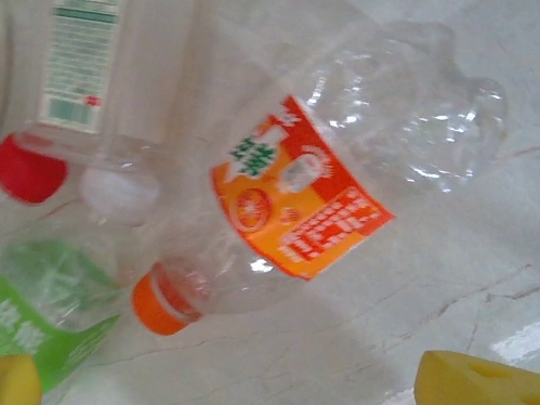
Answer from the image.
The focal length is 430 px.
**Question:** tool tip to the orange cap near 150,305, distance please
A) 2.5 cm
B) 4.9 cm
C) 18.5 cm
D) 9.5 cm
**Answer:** D

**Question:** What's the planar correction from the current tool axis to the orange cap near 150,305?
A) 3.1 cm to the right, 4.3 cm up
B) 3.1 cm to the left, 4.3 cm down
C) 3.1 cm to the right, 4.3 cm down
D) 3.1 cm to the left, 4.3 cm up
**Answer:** B

